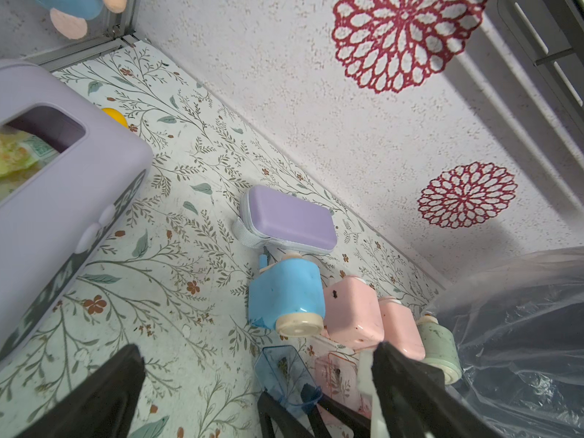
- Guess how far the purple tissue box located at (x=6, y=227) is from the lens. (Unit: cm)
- The distance from the camera to the purple tissue box located at (x=6, y=227) is 10.5 cm.
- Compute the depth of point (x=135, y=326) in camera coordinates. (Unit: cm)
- Point (x=135, y=326) has a depth from the camera of 20.4 cm.
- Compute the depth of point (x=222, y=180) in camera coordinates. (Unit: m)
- In this image, the depth of point (x=222, y=180) is roughly 0.354 m.
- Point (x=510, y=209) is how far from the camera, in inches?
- Point (x=510, y=209) lies at roughly 22.3 in from the camera.
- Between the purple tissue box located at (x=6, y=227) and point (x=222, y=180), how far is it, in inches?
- The straight-line distance between point (x=222, y=180) and the purple tissue box located at (x=6, y=227) is 10.2 in.
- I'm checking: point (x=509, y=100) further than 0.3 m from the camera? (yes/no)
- yes
